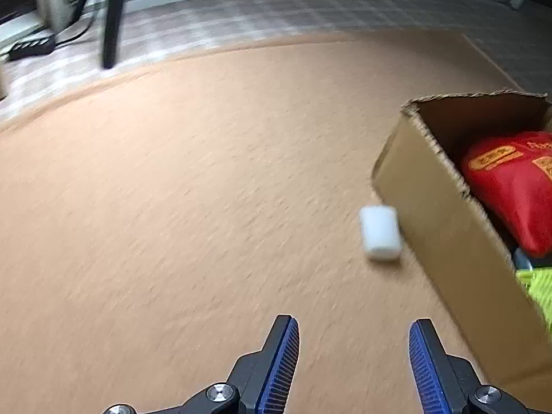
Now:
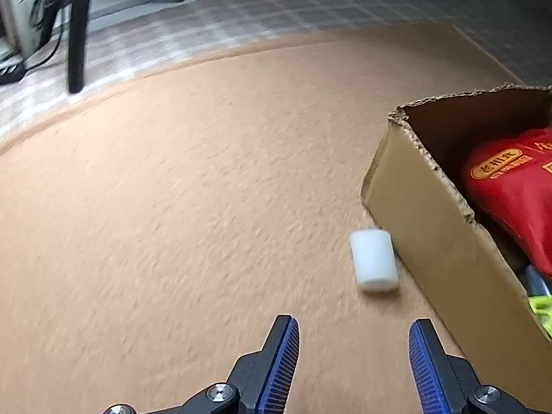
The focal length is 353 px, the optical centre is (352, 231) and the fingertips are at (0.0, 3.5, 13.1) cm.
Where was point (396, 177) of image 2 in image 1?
[404, 162]
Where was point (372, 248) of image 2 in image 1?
[380, 222]
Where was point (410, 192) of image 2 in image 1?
[416, 176]
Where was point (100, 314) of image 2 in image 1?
[129, 264]
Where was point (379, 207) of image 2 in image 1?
[387, 188]
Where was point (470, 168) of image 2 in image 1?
[469, 160]
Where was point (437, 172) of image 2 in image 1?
[440, 155]
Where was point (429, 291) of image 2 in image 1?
[428, 264]
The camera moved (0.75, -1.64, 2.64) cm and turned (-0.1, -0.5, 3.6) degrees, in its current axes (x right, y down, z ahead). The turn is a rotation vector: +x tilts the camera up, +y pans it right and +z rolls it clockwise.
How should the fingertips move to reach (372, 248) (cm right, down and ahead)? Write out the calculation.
In image 1: (380, 222)
Lens distortion: small
Corrected for the turn = (380, 222) rotated by (0.1, 0.5, -3.6) degrees = (382, 220)
Disparity in y = 220 - 248 = -28 px
Pixels from centre = 220 - 231 = -11 px
Depth = (focal length * move down - pixels from centre * move ahead) / disparity = (353 * (-1.64) - (-11) * 2.64) / (-28) = (-578.92 - (-29.04)) / (-28) = -549.88 / (-28) = 19.6 cm
Right of the camera = (x - centre x) * depth / focal length = (372 - 352) * 19.6 / 353 = 1.1 cm
Down from the camera = (y - centre y) * depth / focal length = (248 - 231) * 19.6 / 353 = 0.9 cm
Offset = (right, down, depth) - fingertips = (1.1, 0.9, 19.6) - (0.0, 3.5, 13.1) = (1.1, -2.6, 6.5) cm
Between the fingers? no
